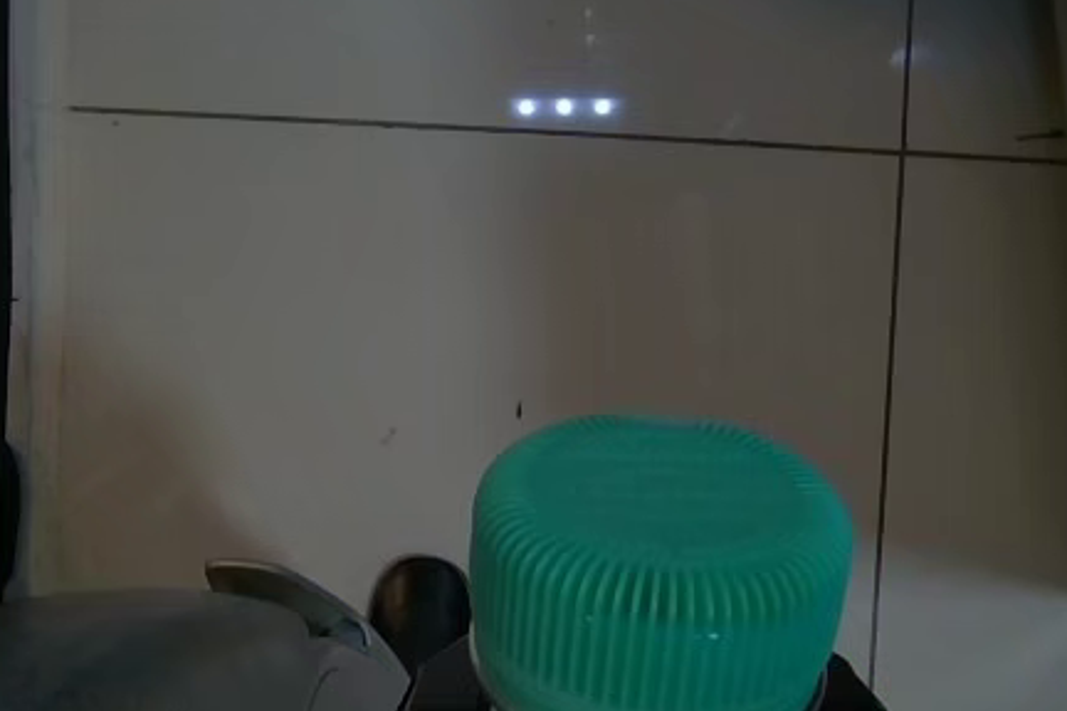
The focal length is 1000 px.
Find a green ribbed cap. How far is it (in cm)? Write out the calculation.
Location: (660, 561)
Edges: (471, 580), (841, 604)
Span in pixels = sqrt((841 - 471)^2 + (604 - 580)^2) = 371 px
Actual span ≈ 2.7 cm
Distance = focal length * actual span / span in pixels = 1000 * 2.7 / 371 = 7.3 cm
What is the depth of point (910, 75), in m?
0.654
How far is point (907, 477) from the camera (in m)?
0.670
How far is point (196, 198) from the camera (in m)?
0.662
